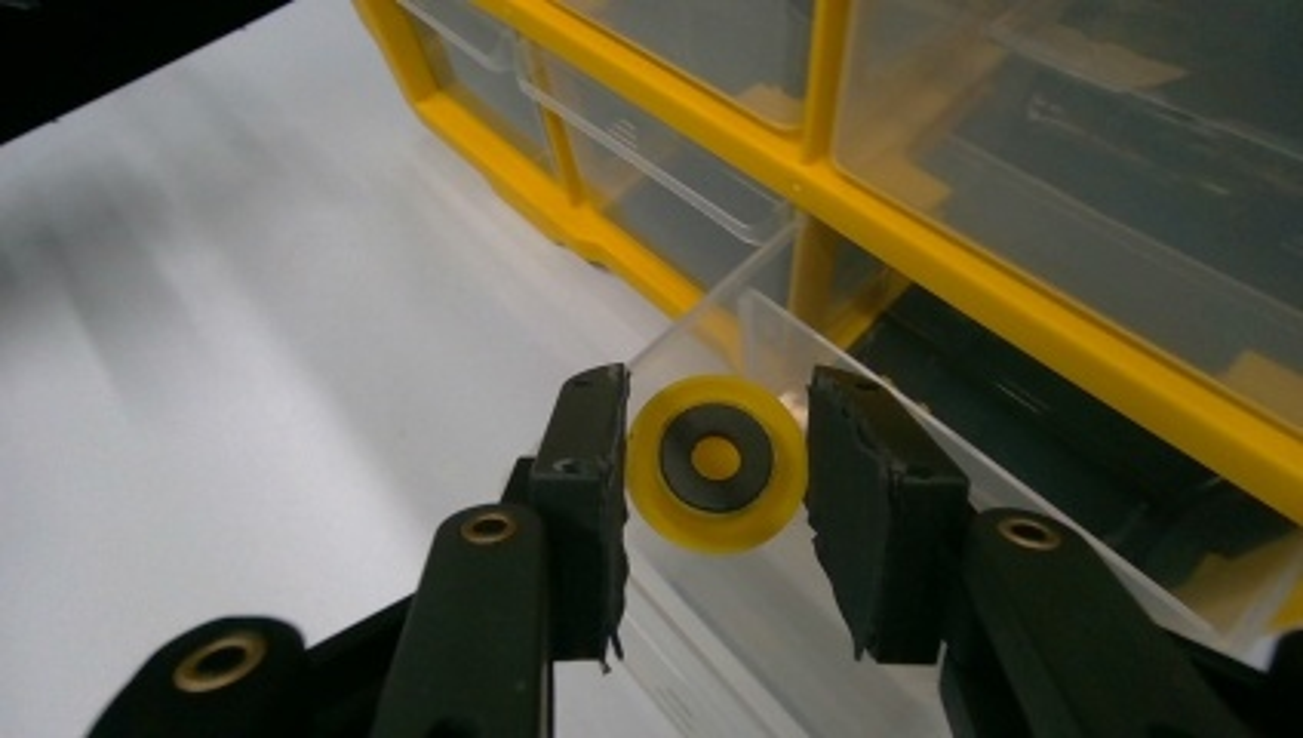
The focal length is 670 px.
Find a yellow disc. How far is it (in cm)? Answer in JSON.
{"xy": [708, 530], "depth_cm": 8.6}
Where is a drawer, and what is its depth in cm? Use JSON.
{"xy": [1080, 127], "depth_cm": 10.7}
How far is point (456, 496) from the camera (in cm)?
25.4
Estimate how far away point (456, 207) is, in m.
0.335
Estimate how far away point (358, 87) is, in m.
0.399
